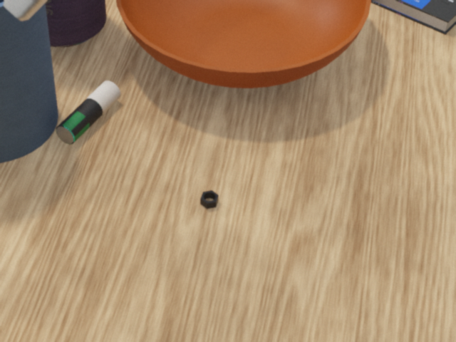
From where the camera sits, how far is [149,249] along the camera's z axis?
581mm

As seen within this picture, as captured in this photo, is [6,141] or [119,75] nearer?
[6,141]

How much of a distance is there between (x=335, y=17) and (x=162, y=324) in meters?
0.270

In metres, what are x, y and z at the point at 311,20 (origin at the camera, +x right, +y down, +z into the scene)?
(0.058, -0.105, 0.721)

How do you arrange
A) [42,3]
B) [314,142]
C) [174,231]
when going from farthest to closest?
[314,142] > [174,231] > [42,3]

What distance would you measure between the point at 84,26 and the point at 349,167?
204 millimetres

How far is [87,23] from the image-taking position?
0.694 meters

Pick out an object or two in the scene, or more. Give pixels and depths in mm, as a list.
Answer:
- nut (209,196): 609 mm

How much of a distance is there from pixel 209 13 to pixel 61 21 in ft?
0.353

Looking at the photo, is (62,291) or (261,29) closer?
(62,291)

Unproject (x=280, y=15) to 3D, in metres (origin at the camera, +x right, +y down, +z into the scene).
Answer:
(0.037, -0.109, 0.730)

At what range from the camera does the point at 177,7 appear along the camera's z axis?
72.7 centimetres

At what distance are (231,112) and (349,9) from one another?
0.373 ft

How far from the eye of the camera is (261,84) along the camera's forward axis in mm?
642

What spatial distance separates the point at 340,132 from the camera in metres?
0.653

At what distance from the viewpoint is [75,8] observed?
0.679 metres

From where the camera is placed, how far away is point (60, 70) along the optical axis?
0.688m

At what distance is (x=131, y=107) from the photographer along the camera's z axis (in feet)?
2.179
